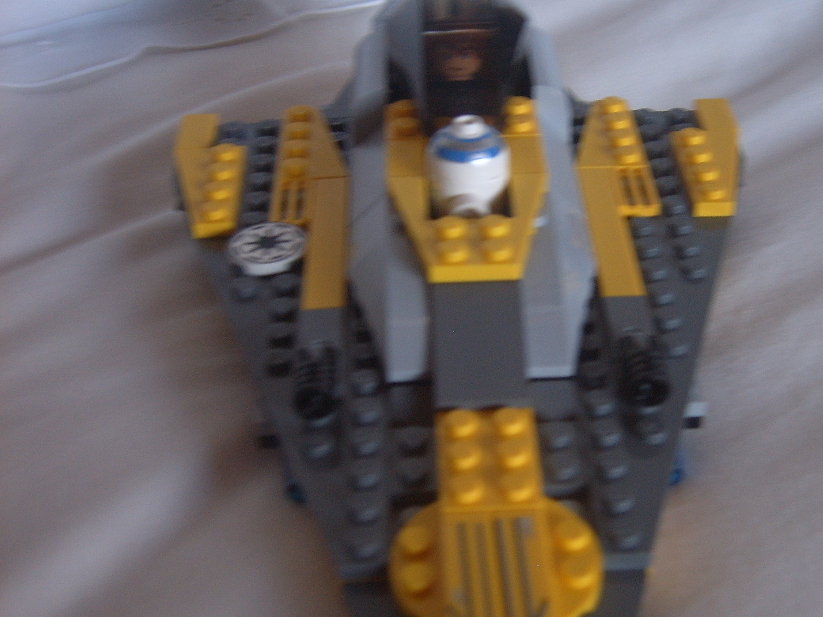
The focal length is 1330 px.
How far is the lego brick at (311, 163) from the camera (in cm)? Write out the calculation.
Edge pixels: (317, 109), (301, 226)
Physical size ≈ 2.6 cm
Size in pixels = √((317 − 301)² + (226 − 109)²) = 118 px
Depth = focal length × physical size / size in pixels = 1330 × 2.6 / 118 = 29.3 cm
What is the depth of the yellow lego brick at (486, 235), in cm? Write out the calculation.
Edge pixels: (509, 96), (509, 281)
Physical size ≈ 3.6 cm
Size in pixels = 281 − 96 = 185 px
Depth = focal length × physical size / size in pixels = 1330 × 3.6 / 185 = 25.9 cm
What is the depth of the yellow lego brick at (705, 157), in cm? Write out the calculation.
Edge pixels: (703, 98), (710, 217)
Physical size ≈ 2.7 cm
Size in pixels = √((710 − 703)² + (217 − 98)²) = 119 px
Depth = focal length × physical size / size in pixels = 1330 × 2.7 / 119 = 30.2 cm
